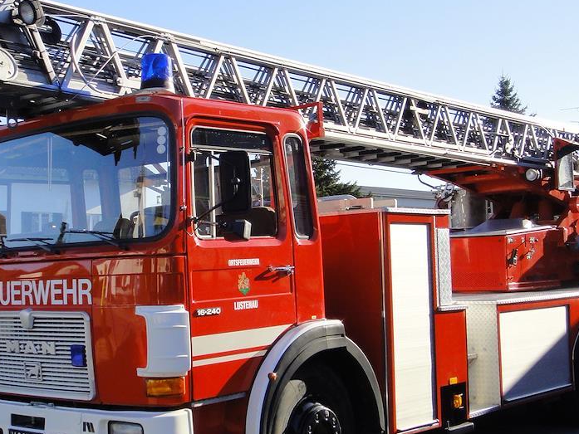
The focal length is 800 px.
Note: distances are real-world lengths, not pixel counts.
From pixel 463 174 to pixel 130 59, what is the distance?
557 centimetres

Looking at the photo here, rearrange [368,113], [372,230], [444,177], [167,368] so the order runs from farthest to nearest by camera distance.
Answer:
[444,177]
[368,113]
[372,230]
[167,368]

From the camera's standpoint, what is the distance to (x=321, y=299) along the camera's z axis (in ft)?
19.2

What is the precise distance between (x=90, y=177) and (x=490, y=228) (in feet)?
20.1

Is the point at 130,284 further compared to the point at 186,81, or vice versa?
the point at 186,81

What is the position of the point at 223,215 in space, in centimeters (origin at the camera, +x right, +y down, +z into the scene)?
(-42, -1, 511)

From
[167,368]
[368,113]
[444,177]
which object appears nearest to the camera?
[167,368]

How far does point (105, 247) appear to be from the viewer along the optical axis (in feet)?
16.2

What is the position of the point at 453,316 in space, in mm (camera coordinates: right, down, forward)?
(1374, 842, 6879)

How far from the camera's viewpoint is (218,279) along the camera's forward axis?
5045 mm

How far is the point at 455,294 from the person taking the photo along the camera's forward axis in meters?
8.88

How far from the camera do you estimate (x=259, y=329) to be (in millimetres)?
5314

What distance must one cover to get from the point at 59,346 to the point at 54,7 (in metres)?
2.54

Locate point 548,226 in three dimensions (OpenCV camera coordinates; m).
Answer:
(3.19, 0.13, 10.21)

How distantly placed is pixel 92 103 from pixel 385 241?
245cm

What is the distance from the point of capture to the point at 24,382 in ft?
17.2

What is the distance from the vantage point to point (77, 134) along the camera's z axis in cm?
535

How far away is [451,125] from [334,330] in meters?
4.60

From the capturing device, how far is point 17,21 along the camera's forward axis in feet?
18.4

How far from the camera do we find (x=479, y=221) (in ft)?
36.2

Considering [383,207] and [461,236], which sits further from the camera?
[461,236]

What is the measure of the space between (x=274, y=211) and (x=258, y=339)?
2.92 ft

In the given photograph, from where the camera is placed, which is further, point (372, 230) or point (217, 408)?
point (372, 230)
